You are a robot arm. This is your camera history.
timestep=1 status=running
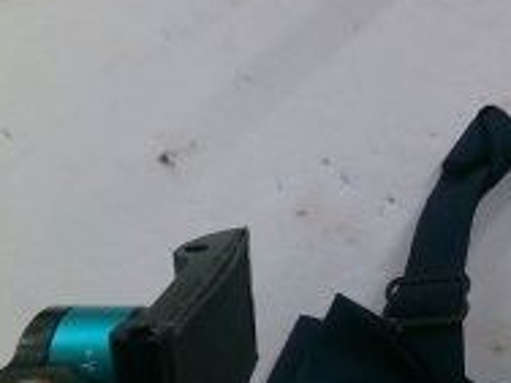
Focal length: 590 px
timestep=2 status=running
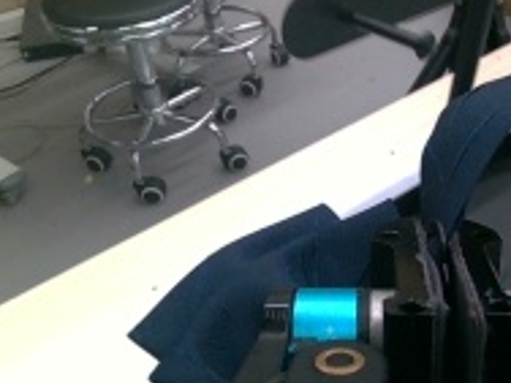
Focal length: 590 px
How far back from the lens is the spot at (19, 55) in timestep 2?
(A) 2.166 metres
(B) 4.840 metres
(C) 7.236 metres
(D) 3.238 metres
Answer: (A)
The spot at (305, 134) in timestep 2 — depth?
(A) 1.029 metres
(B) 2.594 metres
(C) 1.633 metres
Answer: (C)
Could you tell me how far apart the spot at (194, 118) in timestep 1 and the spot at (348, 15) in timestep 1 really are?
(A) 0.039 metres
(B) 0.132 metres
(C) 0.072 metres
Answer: (C)
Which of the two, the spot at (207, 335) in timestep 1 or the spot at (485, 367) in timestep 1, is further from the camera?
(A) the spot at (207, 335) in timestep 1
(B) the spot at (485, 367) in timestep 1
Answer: (B)
